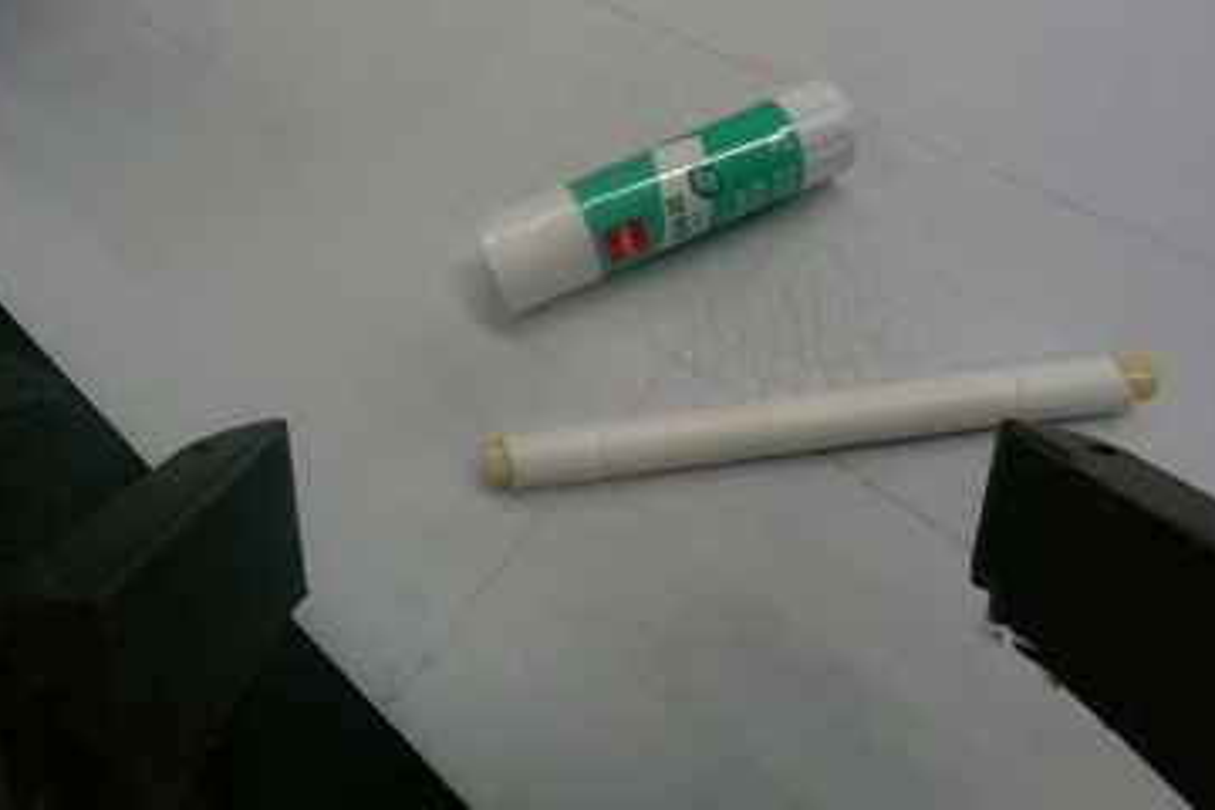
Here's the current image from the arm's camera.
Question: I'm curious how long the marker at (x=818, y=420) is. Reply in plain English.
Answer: In real life, the marker at (x=818, y=420) is about 15.0 centimeters long.

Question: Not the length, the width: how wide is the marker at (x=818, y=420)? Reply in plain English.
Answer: In reality, the marker at (x=818, y=420) is 1.2 centimeters wide.

